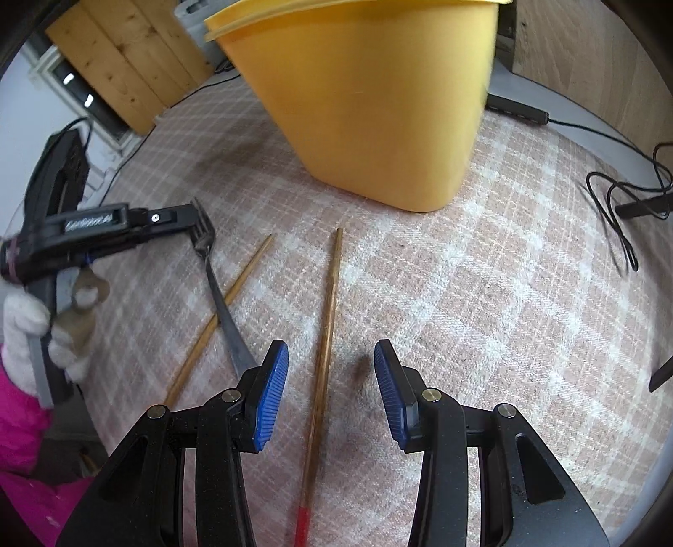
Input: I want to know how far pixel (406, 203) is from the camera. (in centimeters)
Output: about 14.9 cm
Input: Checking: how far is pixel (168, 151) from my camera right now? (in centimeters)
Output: about 30.0 cm
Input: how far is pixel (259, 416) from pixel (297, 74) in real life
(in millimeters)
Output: about 130 mm
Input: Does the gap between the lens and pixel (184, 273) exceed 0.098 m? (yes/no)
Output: yes
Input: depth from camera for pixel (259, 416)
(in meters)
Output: about 0.071 m
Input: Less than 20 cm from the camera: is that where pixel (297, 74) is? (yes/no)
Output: yes
